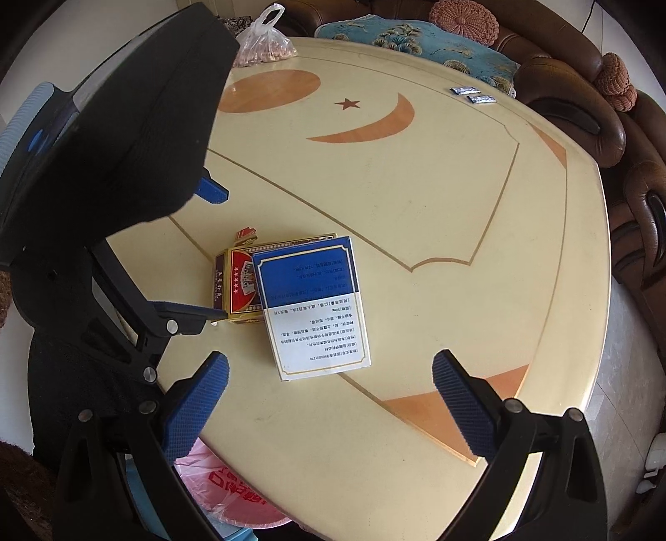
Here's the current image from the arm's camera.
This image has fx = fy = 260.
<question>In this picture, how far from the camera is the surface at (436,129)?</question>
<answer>I'd estimate 11.3 in.</answer>
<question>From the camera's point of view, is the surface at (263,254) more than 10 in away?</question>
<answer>no</answer>
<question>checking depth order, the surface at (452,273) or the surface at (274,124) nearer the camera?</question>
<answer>The nearer one is the surface at (452,273).</answer>
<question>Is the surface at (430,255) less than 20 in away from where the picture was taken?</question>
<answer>yes</answer>
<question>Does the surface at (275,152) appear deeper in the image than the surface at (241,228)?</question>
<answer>yes</answer>
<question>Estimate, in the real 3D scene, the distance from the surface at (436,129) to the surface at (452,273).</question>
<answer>Looks like 8.8 in.</answer>
